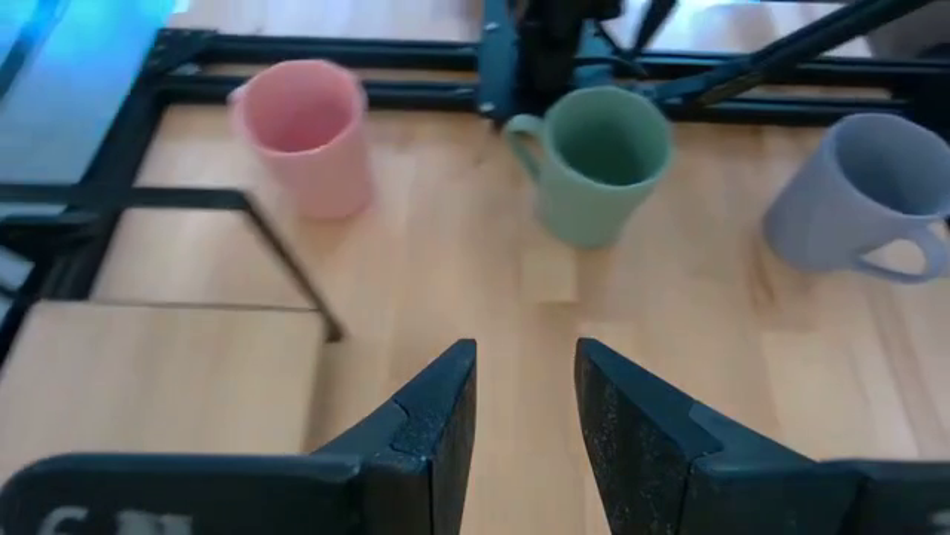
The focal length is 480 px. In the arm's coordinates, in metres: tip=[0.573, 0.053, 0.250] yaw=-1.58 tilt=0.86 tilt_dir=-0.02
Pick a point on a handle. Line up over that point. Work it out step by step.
Handle: pixel (922, 237)
Spot straight below the gripper: (493, 479)
Offset right in the picture: about 0.285 m
Offset up in the picture: about 0.140 m
Picture right, in the arm's axes = (cos(yaw), sin(yaw)) = (cos(-1.58), sin(-1.58)) = (-0.009, -1.000)
Picture up, in the arm's axes = (-sin(yaw), cos(yaw)) = (1.000, -0.009)
Move = offset right * picture right + offset up * picture up = 0.285 * (-0.009, -1.000) + 0.140 * (1.000, -0.009) = (0.137, -0.286) m
Target = tip + move = (0.573, 0.053) + (0.137, -0.286) = (0.710, -0.233) m
Length of the move = sqrt(0.137^2 + (-0.286)^2) = 0.317 m
Lined up before moving (within 0.02 m)? 0.317 >= 0.02, so no
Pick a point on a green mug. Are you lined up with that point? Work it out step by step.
Green mug: pixel (601, 133)
Spot straight below the gripper: (493, 479)
Offset right in the picture: about 0.084 m
Offset up in the picture: about 0.238 m
Picture right, in the arm's axes = (cos(yaw), sin(yaw)) = (cos(-1.58), sin(-1.58)) = (-0.009, -1.000)
Picture up, in the arm's axes = (-sin(yaw), cos(yaw)) = (1.000, -0.009)
Move = offset right * picture right + offset up * picture up = 0.084 * (-0.009, -1.000) + 0.238 * (1.000, -0.009) = (0.237, -0.086) m
Target = tip + move = (0.573, 0.053) + (0.237, -0.086) = (0.810, -0.033) m
Length of the move = sqrt(0.237^2 + (-0.086)^2) = 0.252 m
Lined up (within 0.02 m)? 0.252 >= 0.02, so no
